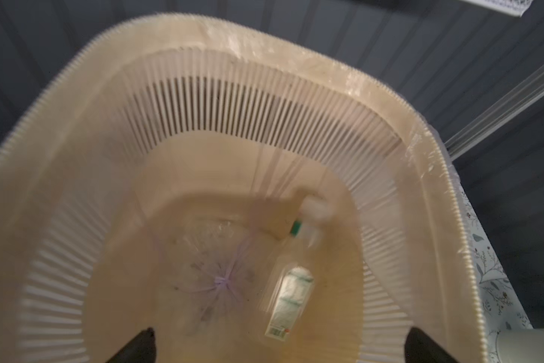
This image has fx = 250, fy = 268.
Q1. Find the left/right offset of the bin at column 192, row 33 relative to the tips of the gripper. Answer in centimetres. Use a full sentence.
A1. The lateral move that lines the hand up with the bin at column 192, row 33 is 6.1 cm to the left.

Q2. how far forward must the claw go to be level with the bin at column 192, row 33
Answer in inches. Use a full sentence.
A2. To be level with the bin at column 192, row 33, the gripper must still advance 6.0 in.

